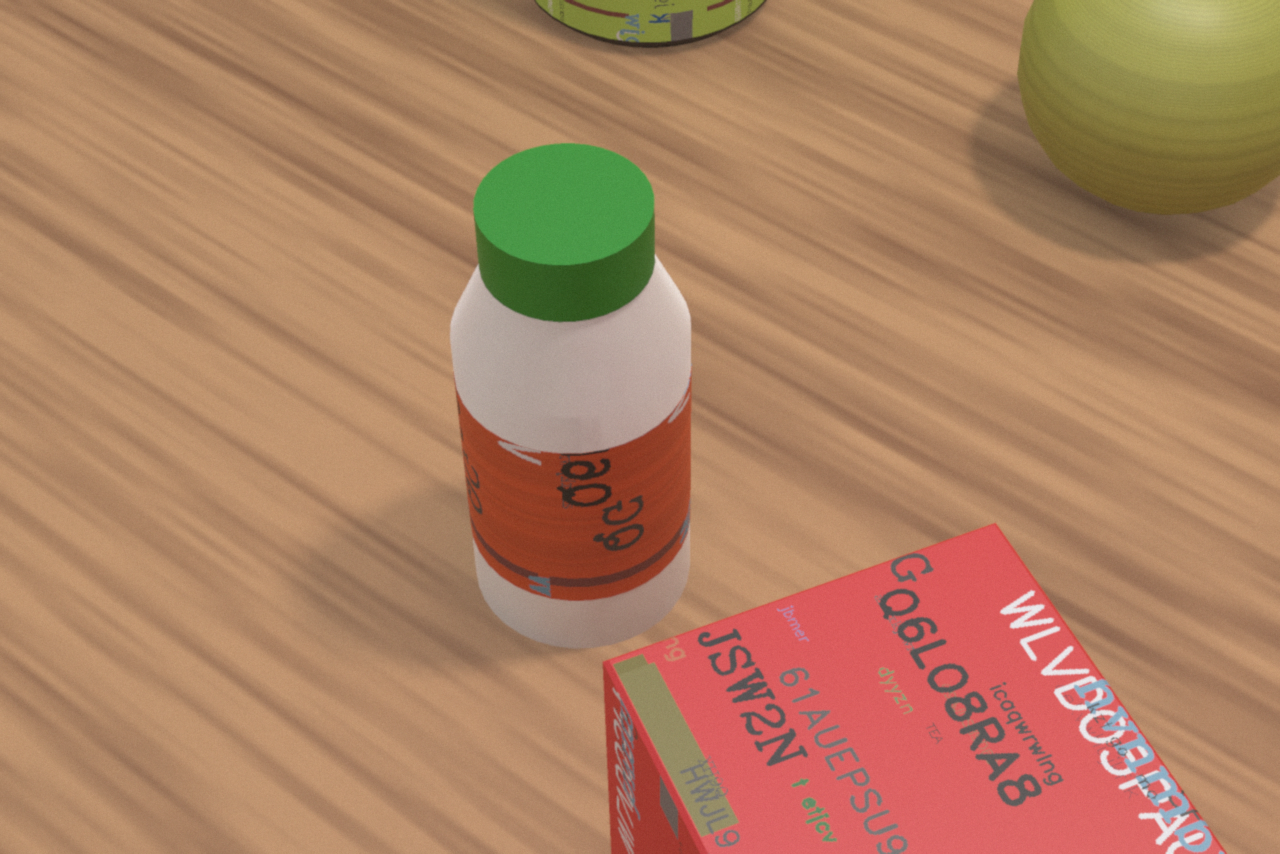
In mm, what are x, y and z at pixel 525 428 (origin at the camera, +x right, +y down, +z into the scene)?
(-20, 0, 365)

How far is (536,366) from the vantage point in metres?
0.358

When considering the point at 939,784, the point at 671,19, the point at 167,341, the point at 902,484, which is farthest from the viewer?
the point at 671,19

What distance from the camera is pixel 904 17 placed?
54.0cm

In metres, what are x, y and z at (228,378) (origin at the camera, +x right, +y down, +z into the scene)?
(-0.088, -0.010, 0.459)

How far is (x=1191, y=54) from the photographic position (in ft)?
1.454

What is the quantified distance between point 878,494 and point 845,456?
12mm

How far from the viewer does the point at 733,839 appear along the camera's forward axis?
0.959 feet

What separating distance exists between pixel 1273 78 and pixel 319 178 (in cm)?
21.5

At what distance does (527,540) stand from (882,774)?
4.26 inches

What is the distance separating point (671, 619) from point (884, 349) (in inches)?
3.38

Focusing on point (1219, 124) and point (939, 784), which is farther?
point (1219, 124)

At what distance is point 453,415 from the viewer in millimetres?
451

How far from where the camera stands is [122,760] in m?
0.394

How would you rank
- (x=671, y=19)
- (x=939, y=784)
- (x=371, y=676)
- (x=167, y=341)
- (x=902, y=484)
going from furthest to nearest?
(x=671, y=19)
(x=167, y=341)
(x=902, y=484)
(x=371, y=676)
(x=939, y=784)

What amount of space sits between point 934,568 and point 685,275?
168mm

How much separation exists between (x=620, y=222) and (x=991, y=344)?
139 mm

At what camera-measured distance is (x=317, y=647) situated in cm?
41.1

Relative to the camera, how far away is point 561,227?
349mm

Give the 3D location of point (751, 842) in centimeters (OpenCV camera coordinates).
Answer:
(1.5, 5.7, 29.2)

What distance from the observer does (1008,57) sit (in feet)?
1.734

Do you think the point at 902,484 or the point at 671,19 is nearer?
the point at 902,484
